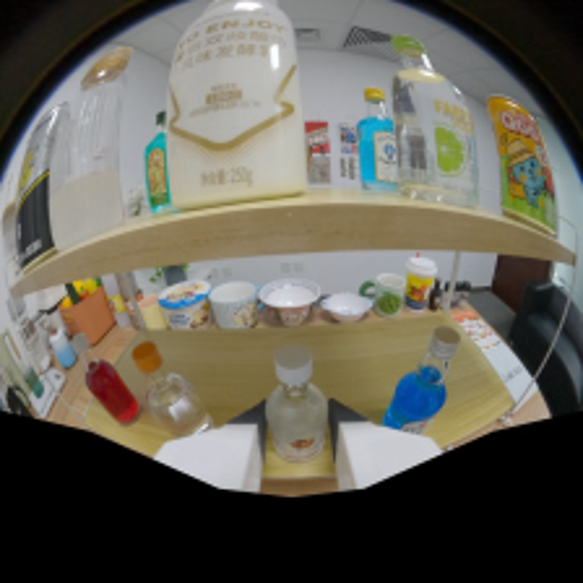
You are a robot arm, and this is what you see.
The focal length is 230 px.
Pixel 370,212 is 16.8 cm above the shelf.
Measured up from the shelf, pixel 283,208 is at 16.9 cm.
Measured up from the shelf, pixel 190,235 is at 16.6 cm.
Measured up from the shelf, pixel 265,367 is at 0.0 cm.
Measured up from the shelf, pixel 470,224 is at 16.7 cm.
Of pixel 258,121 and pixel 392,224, pixel 258,121 is higher.
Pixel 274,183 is 17.5 cm above the shelf.
